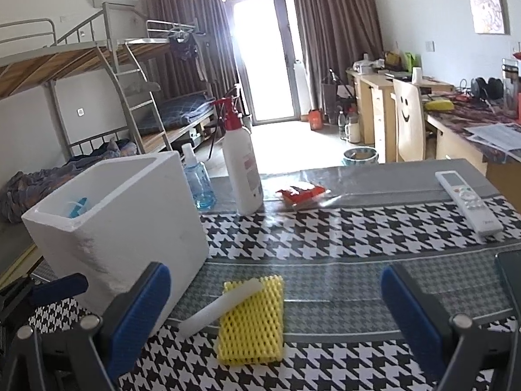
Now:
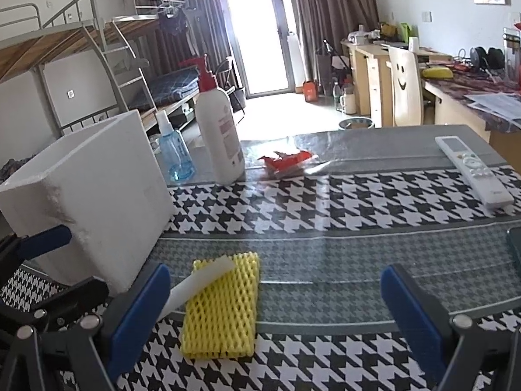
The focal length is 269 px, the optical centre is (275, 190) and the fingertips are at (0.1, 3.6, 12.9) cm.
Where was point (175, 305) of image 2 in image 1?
[208, 320]
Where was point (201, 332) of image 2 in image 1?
[236, 342]
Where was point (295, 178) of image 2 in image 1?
[310, 211]
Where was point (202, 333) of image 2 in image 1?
[237, 343]
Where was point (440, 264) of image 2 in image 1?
[436, 284]
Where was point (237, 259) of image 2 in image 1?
[264, 281]
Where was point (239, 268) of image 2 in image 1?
[267, 288]
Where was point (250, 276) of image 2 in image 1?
[277, 296]
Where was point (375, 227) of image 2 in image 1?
[382, 254]
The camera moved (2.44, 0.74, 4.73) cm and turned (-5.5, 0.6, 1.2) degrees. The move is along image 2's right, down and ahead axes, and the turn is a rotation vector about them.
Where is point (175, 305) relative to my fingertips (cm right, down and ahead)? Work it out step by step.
Same point in image 1: (208, 320)
Lens distortion: too large to triangulate
Depth: about 22.7 cm
Right of the camera: about -9.5 cm
Down from the camera: about 11.0 cm
Offset = (right, down, depth) - fingertips = (-9.5, 11.0, 22.7) - (0.1, 3.6, 12.9) = (-9.6, 7.4, 9.8) cm
If I closed now, would that point be between the fingertips? no
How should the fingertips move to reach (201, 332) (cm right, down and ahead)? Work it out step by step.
Same point in image 1: (236, 342)
Lens distortion: too large to triangulate
Depth: about 19.7 cm
Right of the camera: about -6.2 cm
Down from the camera: about 12.0 cm
Offset = (right, down, depth) - fingertips = (-6.2, 12.0, 19.7) - (0.1, 3.6, 12.9) = (-6.3, 8.4, 6.8) cm
If I closed now, would that point be between the fingertips? no
